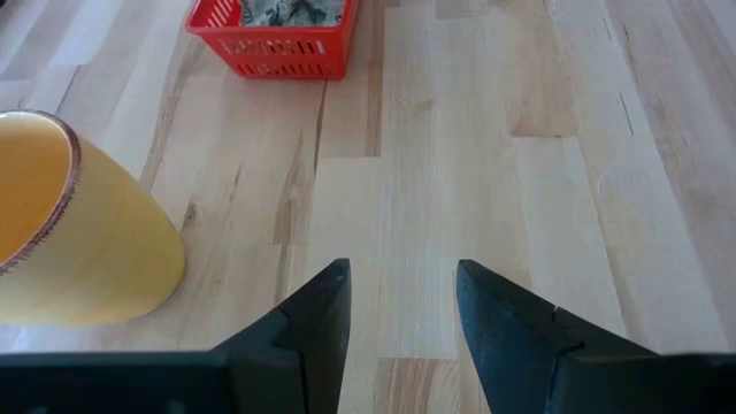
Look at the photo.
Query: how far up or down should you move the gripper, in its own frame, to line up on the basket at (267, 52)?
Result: 7.1 cm up
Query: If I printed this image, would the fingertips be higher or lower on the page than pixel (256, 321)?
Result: Higher
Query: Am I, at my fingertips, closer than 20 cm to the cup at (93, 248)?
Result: Yes
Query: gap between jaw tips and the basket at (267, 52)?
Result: 21.7 cm
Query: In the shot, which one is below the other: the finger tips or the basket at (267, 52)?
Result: The finger tips
